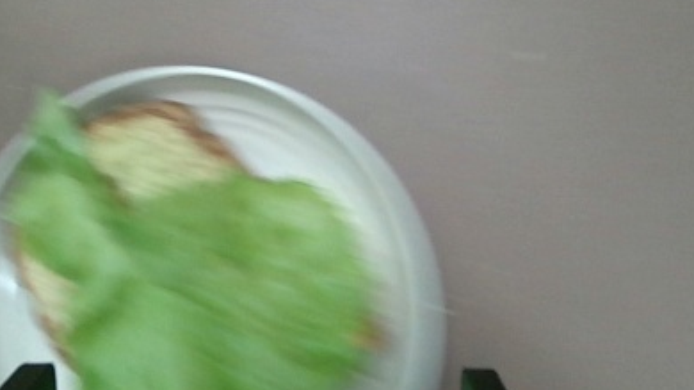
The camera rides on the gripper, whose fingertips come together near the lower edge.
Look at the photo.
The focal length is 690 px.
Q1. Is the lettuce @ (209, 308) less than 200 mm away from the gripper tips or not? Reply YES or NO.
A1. YES

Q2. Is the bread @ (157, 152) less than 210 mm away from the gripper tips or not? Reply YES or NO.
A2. YES

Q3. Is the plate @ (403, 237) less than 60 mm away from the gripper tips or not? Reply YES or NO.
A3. NO

